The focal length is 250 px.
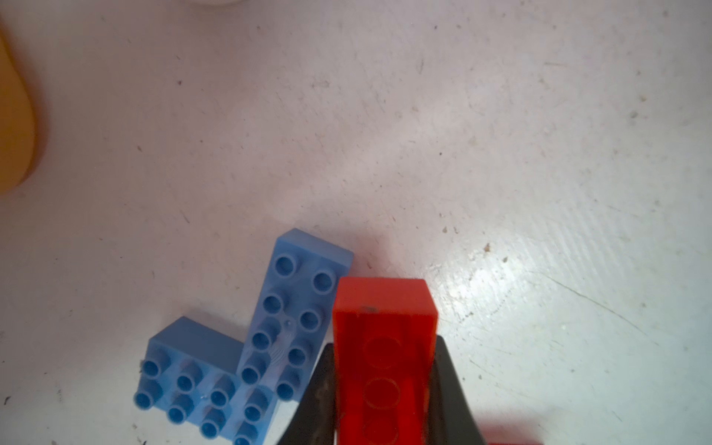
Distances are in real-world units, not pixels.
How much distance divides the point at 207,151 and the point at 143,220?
0.048 metres

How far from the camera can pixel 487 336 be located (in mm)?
118

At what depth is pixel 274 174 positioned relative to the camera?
0.116 m

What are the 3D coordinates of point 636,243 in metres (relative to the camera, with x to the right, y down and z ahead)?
(0.119, 0.010, 0.107)

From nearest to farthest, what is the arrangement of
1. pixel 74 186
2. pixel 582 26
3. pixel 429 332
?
1. pixel 429 332
2. pixel 582 26
3. pixel 74 186

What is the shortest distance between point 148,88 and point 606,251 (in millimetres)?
217

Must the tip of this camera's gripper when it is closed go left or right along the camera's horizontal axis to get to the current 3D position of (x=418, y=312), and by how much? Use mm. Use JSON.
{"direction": "right", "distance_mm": 18}

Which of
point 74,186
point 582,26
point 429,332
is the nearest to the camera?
point 429,332

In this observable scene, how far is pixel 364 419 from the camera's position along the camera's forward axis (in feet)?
0.245

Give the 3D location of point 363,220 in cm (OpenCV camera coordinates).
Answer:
(0.2, 0.1, 11.6)

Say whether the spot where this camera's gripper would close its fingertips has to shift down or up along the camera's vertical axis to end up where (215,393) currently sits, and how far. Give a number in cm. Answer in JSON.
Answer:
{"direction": "down", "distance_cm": 2.2}

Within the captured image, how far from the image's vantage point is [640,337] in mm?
112

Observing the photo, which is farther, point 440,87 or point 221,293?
point 221,293

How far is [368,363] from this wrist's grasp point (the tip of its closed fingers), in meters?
0.024

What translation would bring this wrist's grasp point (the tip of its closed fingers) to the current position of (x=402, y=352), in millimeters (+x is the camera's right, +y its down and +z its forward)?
(14, -15, -22)

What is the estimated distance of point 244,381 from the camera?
0.347 ft

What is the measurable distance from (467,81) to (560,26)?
3.9 cm

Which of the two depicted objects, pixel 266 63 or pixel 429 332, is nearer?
pixel 429 332

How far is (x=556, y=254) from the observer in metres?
0.110

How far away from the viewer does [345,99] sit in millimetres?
109

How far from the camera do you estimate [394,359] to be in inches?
2.84

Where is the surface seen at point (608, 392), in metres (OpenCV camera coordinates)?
(0.117, 0.076, 0.117)

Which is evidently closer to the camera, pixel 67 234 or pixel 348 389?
pixel 348 389

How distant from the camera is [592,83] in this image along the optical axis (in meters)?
0.100

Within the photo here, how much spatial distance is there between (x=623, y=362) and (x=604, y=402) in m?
0.021

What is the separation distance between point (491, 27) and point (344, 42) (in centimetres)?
6.0

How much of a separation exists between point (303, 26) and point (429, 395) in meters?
0.136
